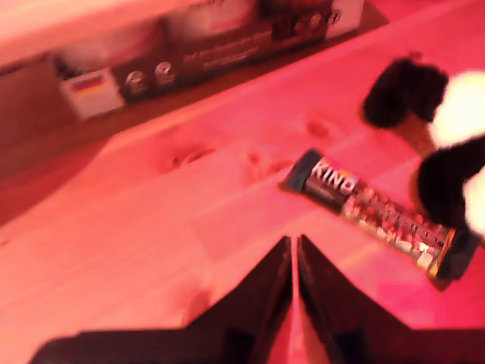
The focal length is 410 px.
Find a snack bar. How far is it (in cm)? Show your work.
Location: (378, 215)
Edge pixels: (298, 161), (466, 269)
Size in pixels = √((466 - 298)² + (269 - 161)²) = 200 px
Physical size ≈ 15.9 cm
Distance = focal length · physical size / size in pixels = 410 · 15.9 / 200 = 32.6 cm
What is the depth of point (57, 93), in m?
0.420
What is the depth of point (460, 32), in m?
0.484
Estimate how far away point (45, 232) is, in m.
0.337
